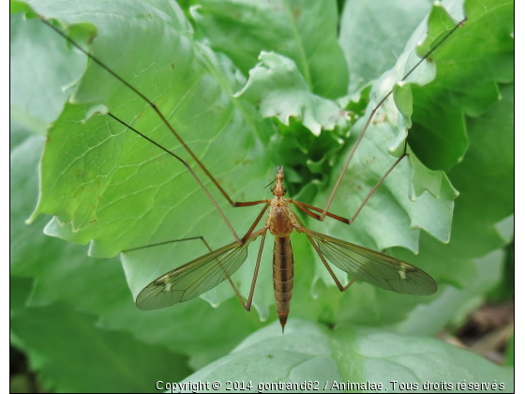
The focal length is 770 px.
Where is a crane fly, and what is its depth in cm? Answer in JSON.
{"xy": [278, 226], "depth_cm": 11.4}
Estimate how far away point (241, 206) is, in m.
0.116
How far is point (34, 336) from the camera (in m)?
0.140
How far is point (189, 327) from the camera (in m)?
0.135
